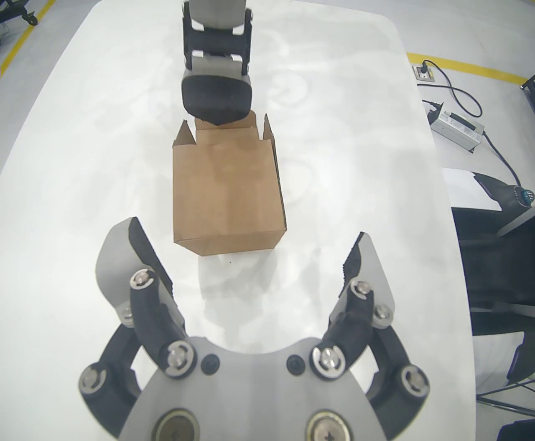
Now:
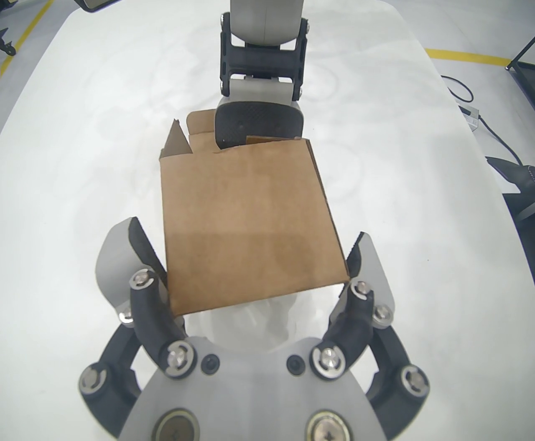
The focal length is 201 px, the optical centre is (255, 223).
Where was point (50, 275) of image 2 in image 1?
[67, 229]
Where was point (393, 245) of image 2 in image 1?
[339, 235]
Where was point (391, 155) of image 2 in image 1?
[354, 162]
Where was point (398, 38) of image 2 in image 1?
[389, 55]
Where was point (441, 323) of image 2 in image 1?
hidden
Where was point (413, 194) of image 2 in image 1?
[365, 197]
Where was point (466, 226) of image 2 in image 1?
[407, 228]
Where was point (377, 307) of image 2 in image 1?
on the gripper
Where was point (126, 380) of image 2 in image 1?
on the gripper
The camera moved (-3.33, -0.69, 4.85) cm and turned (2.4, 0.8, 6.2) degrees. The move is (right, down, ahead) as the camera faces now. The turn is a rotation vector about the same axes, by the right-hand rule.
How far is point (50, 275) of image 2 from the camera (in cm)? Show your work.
Same point in image 1: (67, 229)
Lens distortion: too large to triangulate
Depth ≈ 16.6 cm
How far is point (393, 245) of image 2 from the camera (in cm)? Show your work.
Same point in image 1: (339, 235)
Lens distortion: small
With the camera's turn undone = (339, 235) rotated by (-2.4, -0.8, -6.2) degrees = (337, 234)
Disparity in x = 337 - 393 = -56 px
Pixels from centre = 337 - 255 = 82 px
Depth = (focal length · move right - pixels from centre · move ahead) / disparity = (201 · (-3.33) - 82 · 4.85) / (-56) = (-669.33 - 397.7) / (-56) = -1067.03 / (-56) = 19.1 cm
